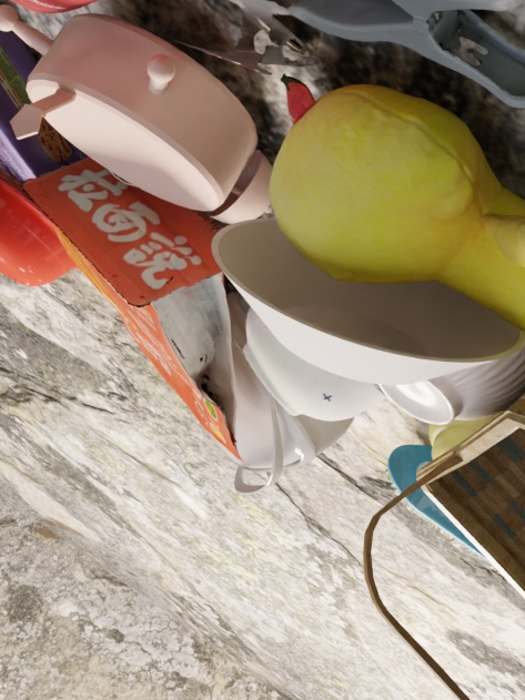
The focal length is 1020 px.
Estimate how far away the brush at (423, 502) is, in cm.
81.0
